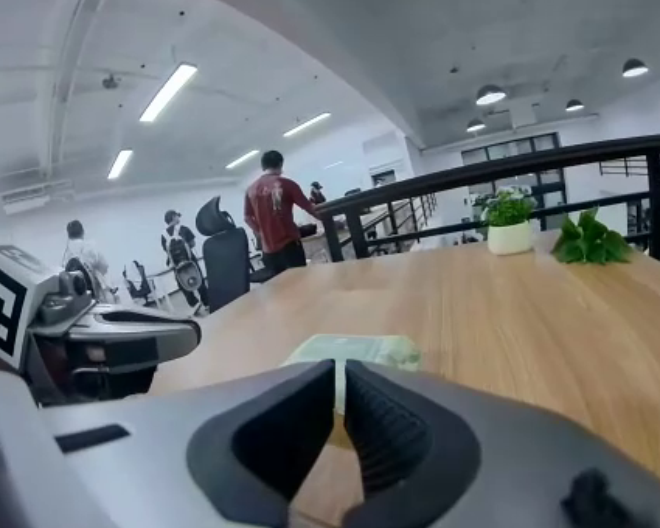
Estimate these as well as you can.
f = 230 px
What distance separates the pack at (356, 351) from the camera in meters? Round it.
Approximately 0.3 meters
Does the camera see the surface at (469, 378) from a shorter distance than the surface at (202, 375)?
Yes
closer one? the surface at (339, 188) / the surface at (238, 73)
The surface at (238, 73)
What's the distance from my viewpoint to the surface at (365, 406) in meters? Round it.
Approximately 0.1 meters
Camera distance of the surface at (334, 179) in meters? Round it.
Approximately 5.6 meters
How far into the scene is the surface at (356, 107), counting from the camera in meters? Round it.
Approximately 5.0 meters
dist the pack at (356, 351) to the surface at (339, 188) in meters? Round it.
Approximately 5.7 meters
